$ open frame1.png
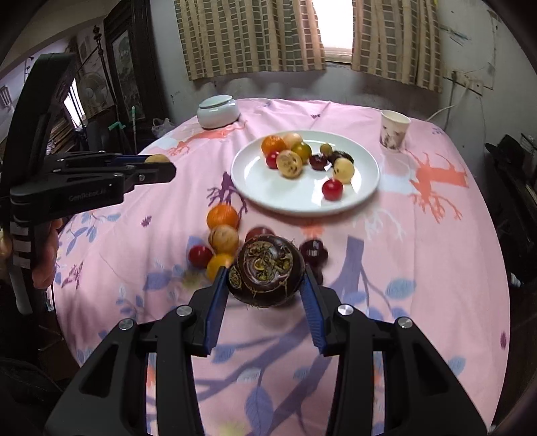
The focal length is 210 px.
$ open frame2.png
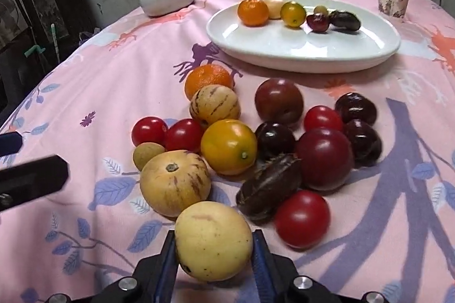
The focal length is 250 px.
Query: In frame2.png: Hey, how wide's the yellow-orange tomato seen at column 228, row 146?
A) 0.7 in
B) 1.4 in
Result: B)
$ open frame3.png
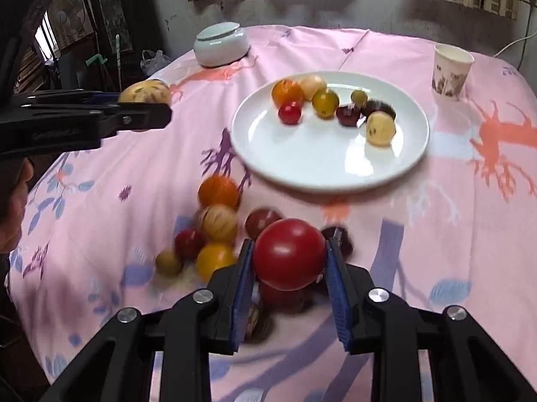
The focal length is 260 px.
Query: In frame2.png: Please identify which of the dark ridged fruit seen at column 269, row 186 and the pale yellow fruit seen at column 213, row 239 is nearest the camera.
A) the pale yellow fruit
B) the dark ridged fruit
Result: A)
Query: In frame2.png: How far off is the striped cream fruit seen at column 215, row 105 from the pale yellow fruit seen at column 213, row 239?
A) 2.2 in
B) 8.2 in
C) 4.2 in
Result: C)
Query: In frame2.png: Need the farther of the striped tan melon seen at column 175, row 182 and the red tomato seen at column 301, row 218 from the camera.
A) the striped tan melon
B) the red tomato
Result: A)
